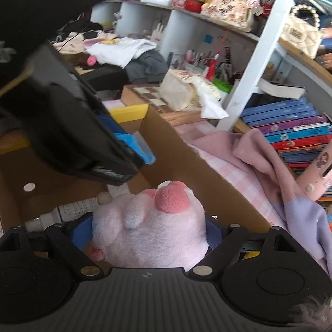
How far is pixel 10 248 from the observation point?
0.192 feet

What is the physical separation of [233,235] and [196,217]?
0.029m

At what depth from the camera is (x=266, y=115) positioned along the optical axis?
1.630 feet

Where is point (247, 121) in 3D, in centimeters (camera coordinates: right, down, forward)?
(25.5, -13.8, 54.5)

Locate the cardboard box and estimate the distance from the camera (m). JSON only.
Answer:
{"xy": [190, 173], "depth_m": 0.240}

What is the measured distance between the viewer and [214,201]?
0.727ft

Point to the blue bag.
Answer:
[139,145]

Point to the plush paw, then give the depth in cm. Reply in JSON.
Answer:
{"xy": [133, 213], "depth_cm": 10.6}

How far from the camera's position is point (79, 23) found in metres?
0.625

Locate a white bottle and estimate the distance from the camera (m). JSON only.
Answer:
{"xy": [70, 211], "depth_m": 0.199}

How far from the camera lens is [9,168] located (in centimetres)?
16.1

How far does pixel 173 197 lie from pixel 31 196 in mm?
227

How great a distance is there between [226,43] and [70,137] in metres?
0.854

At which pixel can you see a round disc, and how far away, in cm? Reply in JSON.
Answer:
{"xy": [29, 188], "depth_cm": 20.8}

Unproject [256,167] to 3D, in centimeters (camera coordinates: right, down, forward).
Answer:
(20.9, 0.3, 40.5)

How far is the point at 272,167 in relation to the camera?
38.6 cm

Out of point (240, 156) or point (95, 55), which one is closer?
point (240, 156)

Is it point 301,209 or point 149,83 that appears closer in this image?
point 301,209

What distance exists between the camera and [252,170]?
0.449 meters

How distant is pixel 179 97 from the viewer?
398 mm

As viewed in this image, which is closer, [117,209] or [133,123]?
[117,209]

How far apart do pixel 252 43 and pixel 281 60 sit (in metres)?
0.142
